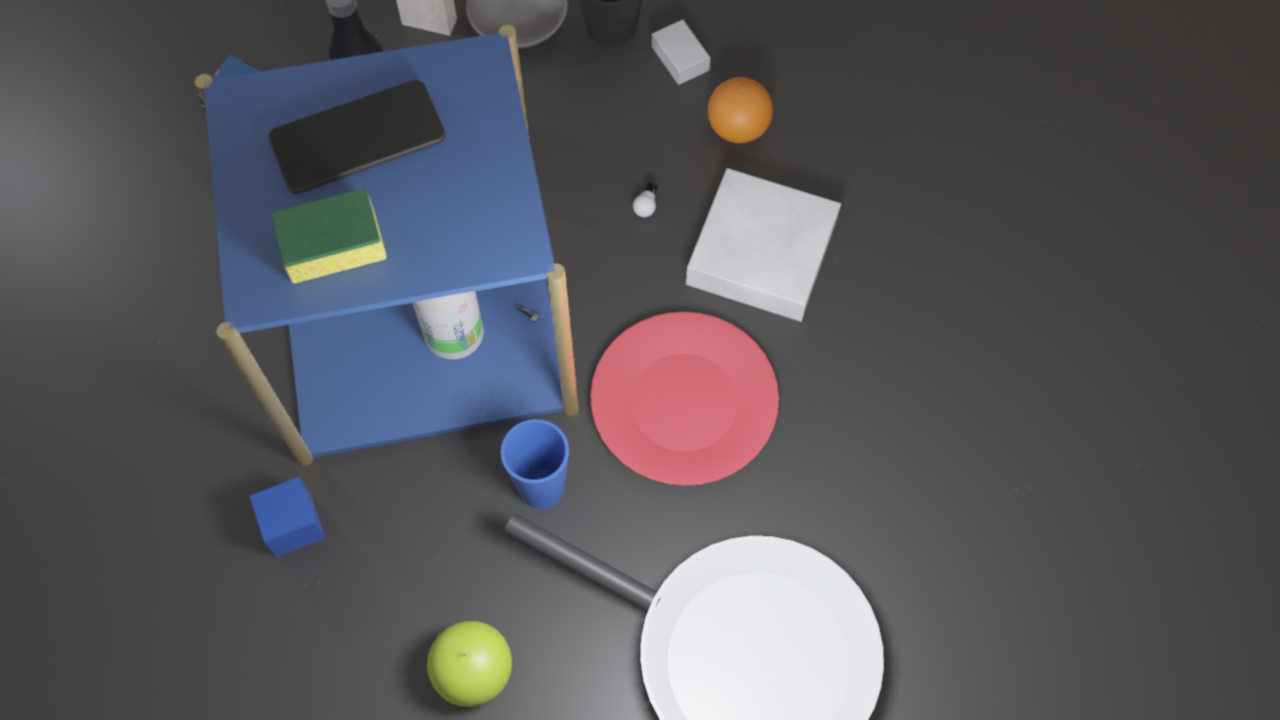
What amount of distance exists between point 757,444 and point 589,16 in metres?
0.573

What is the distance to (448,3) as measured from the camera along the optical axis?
1.710 m

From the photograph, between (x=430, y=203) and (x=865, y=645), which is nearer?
(x=430, y=203)

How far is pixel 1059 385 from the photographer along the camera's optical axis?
155.3 cm

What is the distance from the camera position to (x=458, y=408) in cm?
153.0

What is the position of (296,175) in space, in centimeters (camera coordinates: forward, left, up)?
(127.7, 31.4, 16.9)

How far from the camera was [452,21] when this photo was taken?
5.723 ft

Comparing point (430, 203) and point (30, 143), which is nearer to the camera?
point (430, 203)

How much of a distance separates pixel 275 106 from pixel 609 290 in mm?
449

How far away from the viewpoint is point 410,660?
1425 mm

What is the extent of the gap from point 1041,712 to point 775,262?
55.3 cm

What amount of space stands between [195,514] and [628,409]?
1.564 ft

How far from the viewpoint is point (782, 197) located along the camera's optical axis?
5.261 feet

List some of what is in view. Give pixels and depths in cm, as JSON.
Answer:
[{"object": "pan", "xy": [745, 631], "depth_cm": 143.4}, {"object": "cup", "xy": [536, 461], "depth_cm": 148.9}]

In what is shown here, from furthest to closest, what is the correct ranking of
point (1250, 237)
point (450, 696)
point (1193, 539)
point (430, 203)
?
point (1250, 237), point (1193, 539), point (450, 696), point (430, 203)

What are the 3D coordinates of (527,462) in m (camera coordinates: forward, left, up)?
(1.482, 0.119, -0.109)

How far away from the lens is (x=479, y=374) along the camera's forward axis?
1547mm

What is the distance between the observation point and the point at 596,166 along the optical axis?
1.670 m
